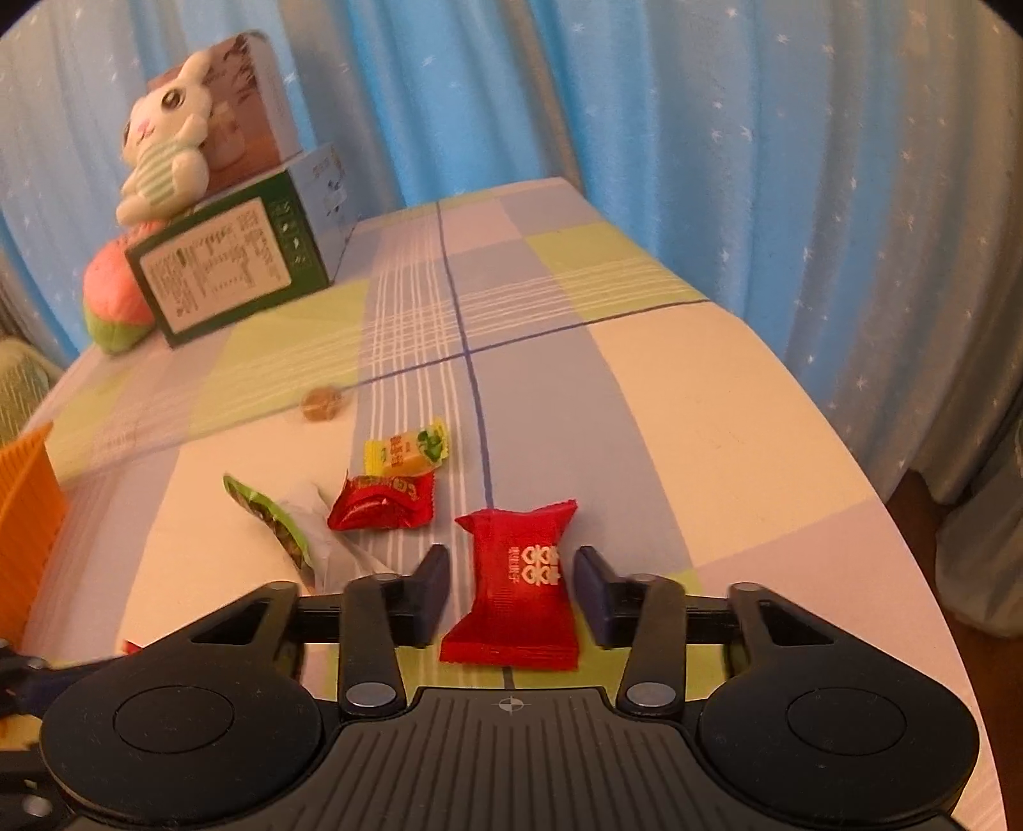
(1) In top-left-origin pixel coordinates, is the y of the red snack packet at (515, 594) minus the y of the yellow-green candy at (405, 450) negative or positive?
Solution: positive
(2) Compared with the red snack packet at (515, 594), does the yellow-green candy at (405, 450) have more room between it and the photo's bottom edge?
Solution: yes
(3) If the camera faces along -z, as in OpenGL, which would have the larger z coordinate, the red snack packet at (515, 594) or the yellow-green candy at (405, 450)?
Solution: the red snack packet
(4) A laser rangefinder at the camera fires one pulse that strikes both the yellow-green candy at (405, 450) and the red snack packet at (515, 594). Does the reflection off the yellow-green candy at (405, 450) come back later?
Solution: yes
